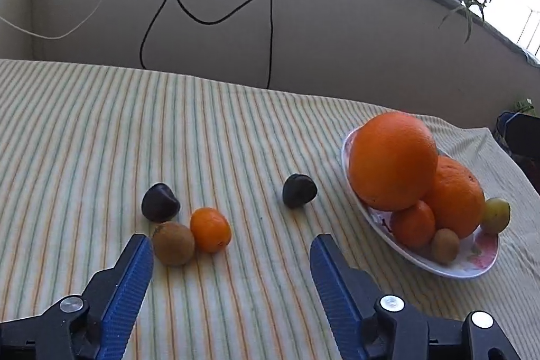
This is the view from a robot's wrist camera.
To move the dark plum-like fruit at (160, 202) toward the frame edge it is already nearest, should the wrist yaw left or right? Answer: right
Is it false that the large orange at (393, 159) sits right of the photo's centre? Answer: no
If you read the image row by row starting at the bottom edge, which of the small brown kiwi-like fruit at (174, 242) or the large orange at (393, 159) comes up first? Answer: the small brown kiwi-like fruit
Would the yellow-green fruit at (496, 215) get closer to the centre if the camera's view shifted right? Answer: yes
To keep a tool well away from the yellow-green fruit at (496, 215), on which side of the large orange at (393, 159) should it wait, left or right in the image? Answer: left
